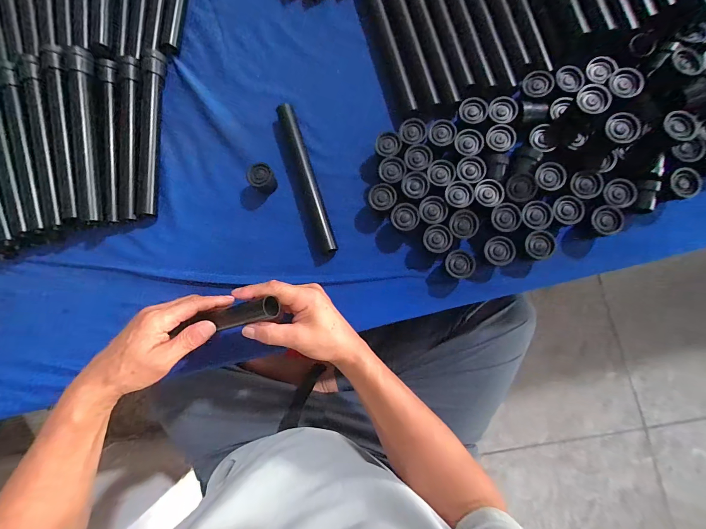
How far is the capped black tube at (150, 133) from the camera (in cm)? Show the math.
Edge pixels: (154, 49), (149, 216)
Physical size ≈ 25.0 cm
Size in pixels = √((154 - 149)² + (216 - 49)²) = 167 px
Focal length ≈ 300 px
Distance = focal length × physical size / size in pixels = 300 × 25.0 / 167 = 44.9 cm
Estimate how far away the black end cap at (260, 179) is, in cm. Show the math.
Edge pixels: (263, 162), (263, 194)
Physical size ≈ 4.4 cm
Size in pixels = 194 - 162 = 32 px
Distance = focal length × physical size / size in pixels = 300 × 4.4 / 32 = 41.2 cm
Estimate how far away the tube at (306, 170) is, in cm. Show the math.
Edge pixels: (281, 104), (328, 255)
Physical size ≈ 22.4 cm
Size in pixels = √((328 - 281)² + (255 - 104)²) = 158 px
Distance = focal length × physical size / size in pixels = 300 × 22.4 / 158 = 42.5 cm
